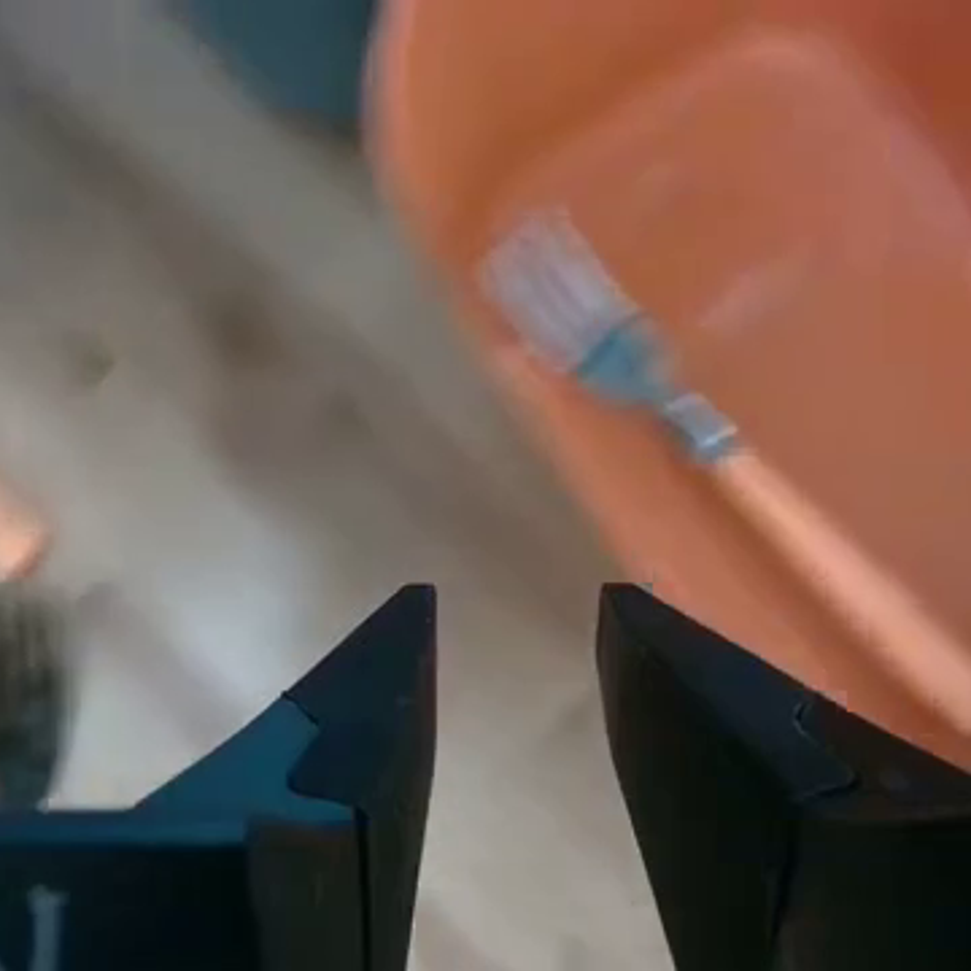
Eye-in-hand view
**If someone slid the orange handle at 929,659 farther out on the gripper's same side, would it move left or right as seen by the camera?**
right

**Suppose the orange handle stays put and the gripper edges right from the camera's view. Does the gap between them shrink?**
yes

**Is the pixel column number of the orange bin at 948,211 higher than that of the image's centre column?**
yes

